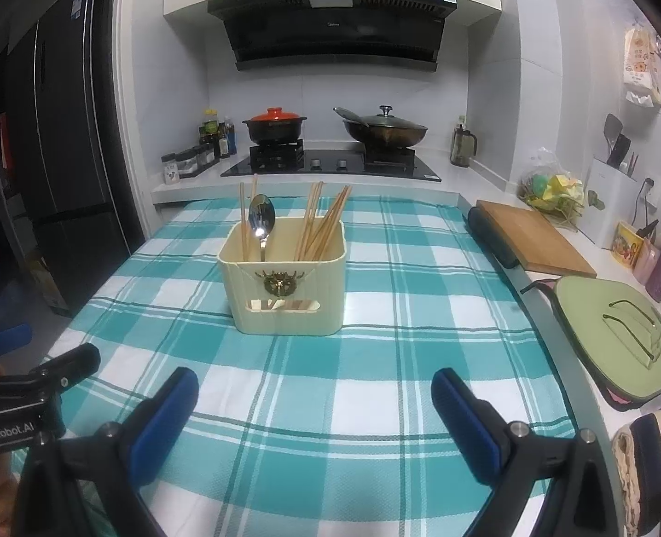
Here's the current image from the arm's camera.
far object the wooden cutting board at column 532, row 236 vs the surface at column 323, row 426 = wooden cutting board at column 532, row 236
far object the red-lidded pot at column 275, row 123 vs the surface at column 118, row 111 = red-lidded pot at column 275, row 123
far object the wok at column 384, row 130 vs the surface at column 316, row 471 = wok at column 384, row 130
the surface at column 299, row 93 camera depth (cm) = 115
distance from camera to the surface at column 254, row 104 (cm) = 118
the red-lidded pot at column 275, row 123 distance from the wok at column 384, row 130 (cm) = 39
